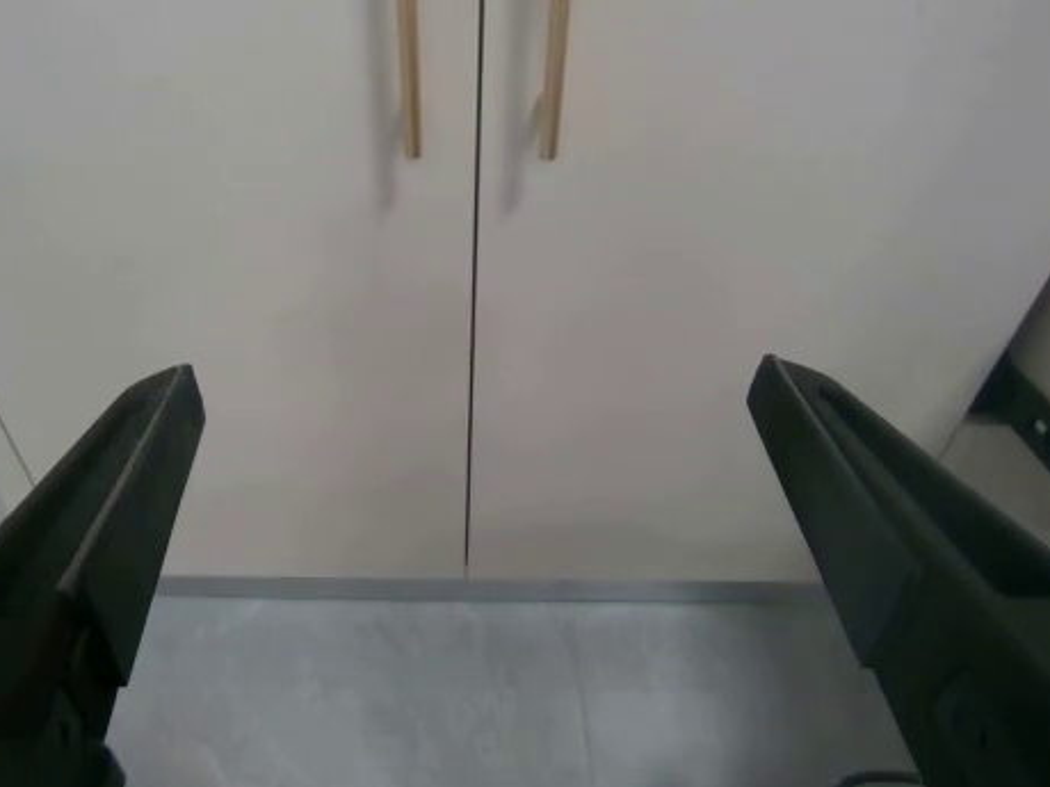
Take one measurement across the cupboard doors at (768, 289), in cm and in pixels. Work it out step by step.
True span ≈ 40.9 cm
Opposite edges: (478, 289), (1037, 289)
Span in the image = 1037 - 478 = 559 px
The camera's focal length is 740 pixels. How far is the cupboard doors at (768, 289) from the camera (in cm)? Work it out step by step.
Distance = focal length · true span / span in the image = 740 · 40.9 / 559 = 54.1 cm
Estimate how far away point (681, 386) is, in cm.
59.4
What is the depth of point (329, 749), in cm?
77.1
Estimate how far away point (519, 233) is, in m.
0.506
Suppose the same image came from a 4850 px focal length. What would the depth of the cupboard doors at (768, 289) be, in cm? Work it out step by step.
Distance = focal length · true span / span in the image = 4850 · 40.9 / 559 = 354.9 cm
